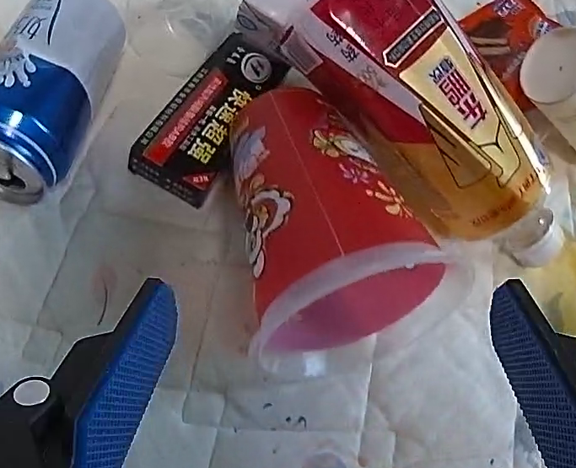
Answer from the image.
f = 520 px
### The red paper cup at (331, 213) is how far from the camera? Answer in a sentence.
Seen from the camera, the red paper cup at (331, 213) lies at a depth of 0.182 metres.

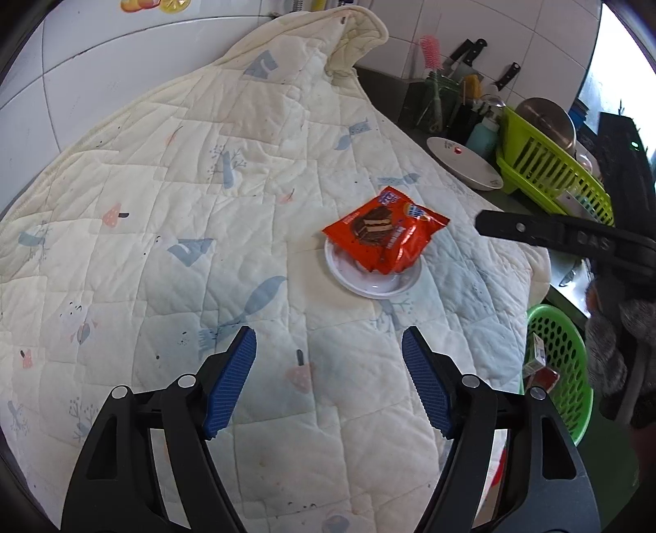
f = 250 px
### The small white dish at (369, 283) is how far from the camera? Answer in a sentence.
Seen from the camera, the small white dish at (369, 283) lies at a depth of 0.232 metres.

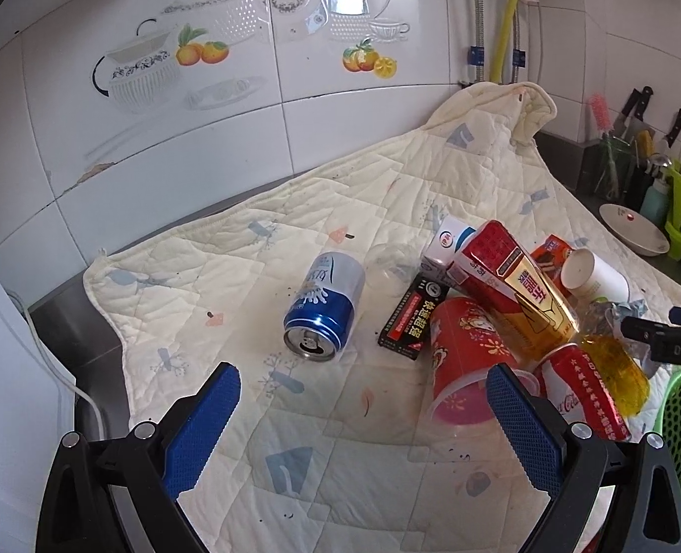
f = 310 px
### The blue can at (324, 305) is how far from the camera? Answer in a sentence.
Seen from the camera, the blue can at (324, 305) lies at a depth of 0.287 metres.

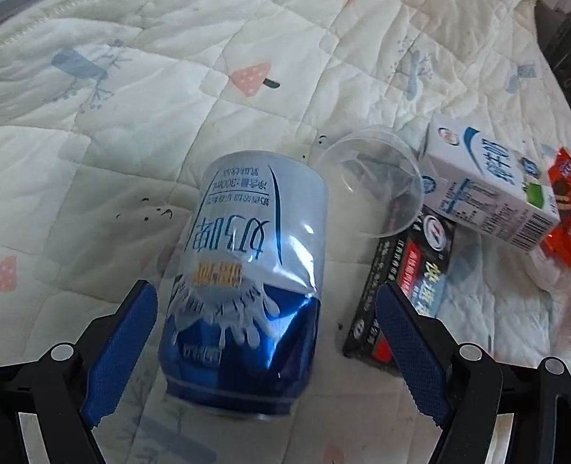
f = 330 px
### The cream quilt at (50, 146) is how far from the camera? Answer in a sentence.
Seen from the camera, the cream quilt at (50, 146) lies at a depth of 0.152 metres.

